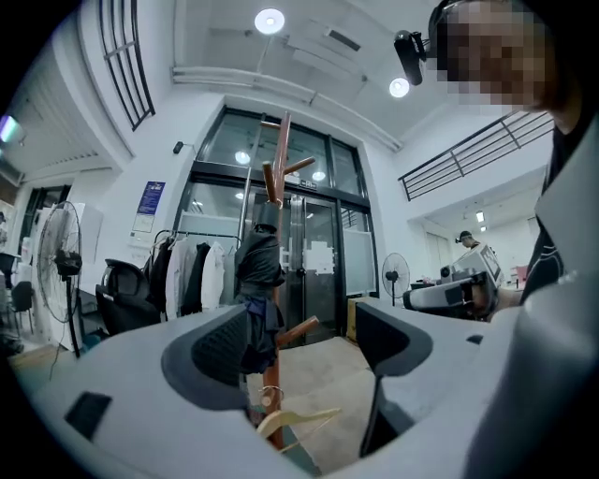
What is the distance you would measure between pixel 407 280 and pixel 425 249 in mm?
2067

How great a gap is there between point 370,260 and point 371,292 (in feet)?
2.110

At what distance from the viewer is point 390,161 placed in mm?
3455

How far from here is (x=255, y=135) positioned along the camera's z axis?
2315 mm

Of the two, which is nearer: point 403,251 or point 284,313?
point 284,313

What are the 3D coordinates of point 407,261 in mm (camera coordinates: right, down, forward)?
(2397, 540, 2730)

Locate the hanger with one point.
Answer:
(298,420)

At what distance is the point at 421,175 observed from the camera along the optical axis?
2789 millimetres

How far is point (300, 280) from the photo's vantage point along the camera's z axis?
2.018m

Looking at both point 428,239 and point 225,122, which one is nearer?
point 225,122

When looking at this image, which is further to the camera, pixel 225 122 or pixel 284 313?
pixel 225 122

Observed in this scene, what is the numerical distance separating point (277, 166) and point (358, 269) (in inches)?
101.97

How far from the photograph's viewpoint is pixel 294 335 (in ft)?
0.752

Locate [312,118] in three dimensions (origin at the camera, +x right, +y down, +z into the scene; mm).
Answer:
(241, -2668, 2594)

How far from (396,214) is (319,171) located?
2003 millimetres

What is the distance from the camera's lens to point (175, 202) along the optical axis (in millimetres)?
1421

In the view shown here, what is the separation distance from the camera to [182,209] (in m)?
1.610

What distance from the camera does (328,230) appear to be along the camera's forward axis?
7.849ft

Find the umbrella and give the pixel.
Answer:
(257, 271)
